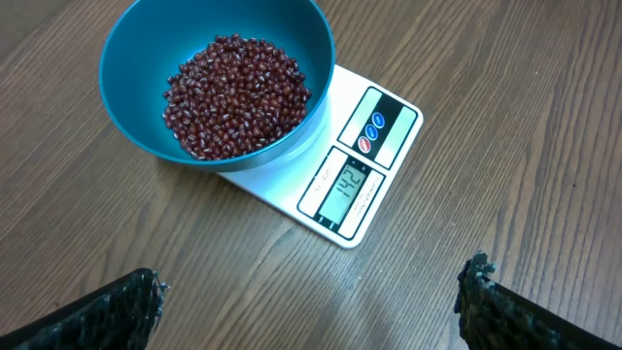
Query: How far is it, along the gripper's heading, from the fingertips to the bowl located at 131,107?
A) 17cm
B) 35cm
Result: A
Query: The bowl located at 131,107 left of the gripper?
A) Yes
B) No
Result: A
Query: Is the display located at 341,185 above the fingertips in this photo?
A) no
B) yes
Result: B
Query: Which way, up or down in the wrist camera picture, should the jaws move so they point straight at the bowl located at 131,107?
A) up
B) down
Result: A
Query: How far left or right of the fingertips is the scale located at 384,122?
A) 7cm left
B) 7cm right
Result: B
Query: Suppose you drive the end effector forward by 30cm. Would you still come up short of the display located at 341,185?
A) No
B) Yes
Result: A
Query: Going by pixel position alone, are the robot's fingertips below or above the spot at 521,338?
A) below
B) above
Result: B
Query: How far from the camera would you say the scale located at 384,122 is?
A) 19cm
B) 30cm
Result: B
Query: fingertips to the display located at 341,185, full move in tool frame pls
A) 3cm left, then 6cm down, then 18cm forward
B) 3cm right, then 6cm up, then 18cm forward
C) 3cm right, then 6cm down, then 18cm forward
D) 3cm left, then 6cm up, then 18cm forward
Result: C
